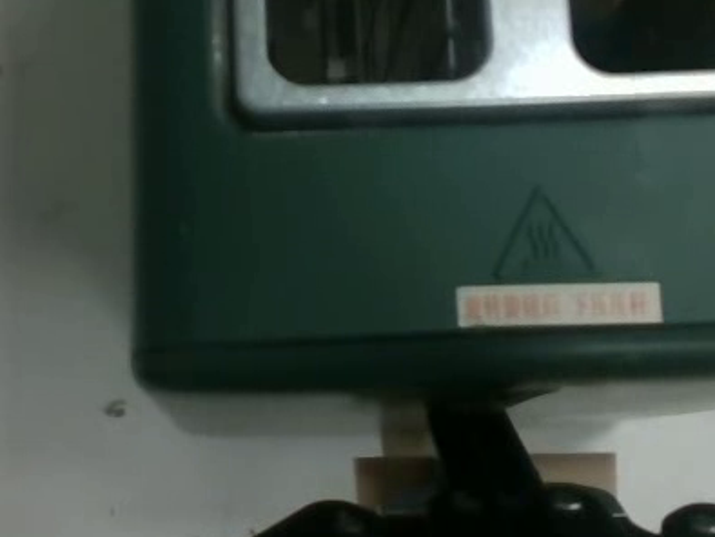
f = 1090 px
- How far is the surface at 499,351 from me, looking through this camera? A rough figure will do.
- ~7 inches
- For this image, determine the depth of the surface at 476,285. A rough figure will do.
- ~7 inches
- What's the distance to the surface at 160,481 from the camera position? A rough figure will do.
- ~12 inches
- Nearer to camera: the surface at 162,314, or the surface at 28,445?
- the surface at 162,314
